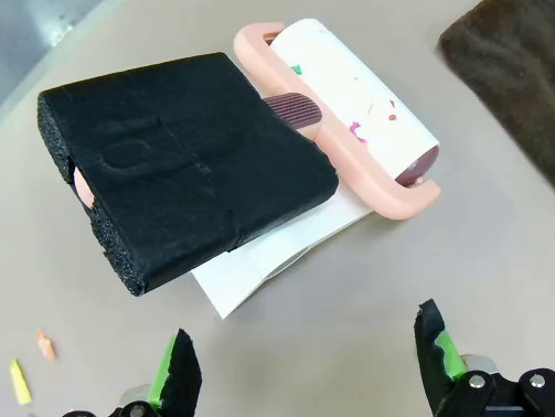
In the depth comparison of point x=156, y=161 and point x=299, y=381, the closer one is point x=156, y=161.
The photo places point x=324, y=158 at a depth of 15 centimeters.
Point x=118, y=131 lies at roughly 12 centimeters from the camera.
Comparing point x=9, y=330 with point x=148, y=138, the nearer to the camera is point x=148, y=138.
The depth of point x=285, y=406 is 23 centimeters.
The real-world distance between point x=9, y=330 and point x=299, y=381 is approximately 24 centimeters.
